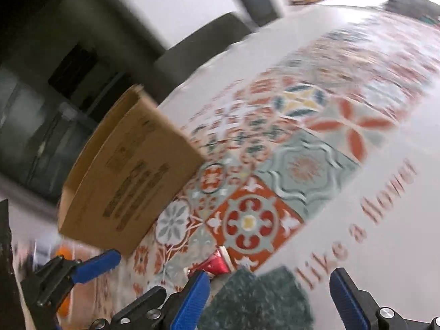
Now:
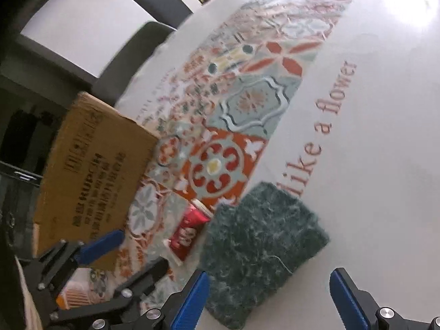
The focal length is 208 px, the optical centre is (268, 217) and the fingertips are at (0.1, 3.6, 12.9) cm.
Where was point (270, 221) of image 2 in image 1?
[278, 308]
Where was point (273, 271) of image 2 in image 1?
out of view
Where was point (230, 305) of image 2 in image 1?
out of view
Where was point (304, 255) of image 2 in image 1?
out of view
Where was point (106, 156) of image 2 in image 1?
[150, 164]
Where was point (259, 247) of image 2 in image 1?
[261, 324]
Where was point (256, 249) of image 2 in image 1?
[258, 324]
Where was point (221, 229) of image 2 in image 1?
[237, 291]
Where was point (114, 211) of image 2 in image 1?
[145, 212]
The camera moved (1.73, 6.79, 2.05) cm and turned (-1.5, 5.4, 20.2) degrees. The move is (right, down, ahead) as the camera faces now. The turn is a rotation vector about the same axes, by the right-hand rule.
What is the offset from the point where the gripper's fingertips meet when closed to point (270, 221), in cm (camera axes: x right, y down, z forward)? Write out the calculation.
In image 1: (278, 308)
Lens distortion: too large to triangulate
Depth by eye ≈ 15.3 cm
Right of the camera = (x - centre x) × depth / focal length = (270 - 268) × 15.3 / 208 = 0.1 cm
Down from the camera = (y - centre y) × depth / focal length = (221 - 217) × 15.3 / 208 = 0.3 cm
Offset = (right, down, depth) - fingertips = (0.1, 0.3, 15.3) - (0.1, 3.6, 12.9) = (0.0, -3.3, 2.4) cm
Between the fingers? no
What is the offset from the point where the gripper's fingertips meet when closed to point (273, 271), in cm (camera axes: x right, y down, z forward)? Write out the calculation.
In image 1: out of view, so can't triangulate
Depth by eye ≈ 14.2 cm
Right of the camera = (x - centre x) × depth / focal length = (273 - 268) × 14.2 / 208 = 0.3 cm
Down from the camera = (y - centre y) × depth / focal length = (271 - 217) × 14.2 / 208 = 3.7 cm
Offset = (right, down, depth) - fingertips = (0.3, 3.7, 14.2) - (0.1, 3.6, 12.9) = (0.2, 0.1, 1.3) cm
Between the fingers? maybe
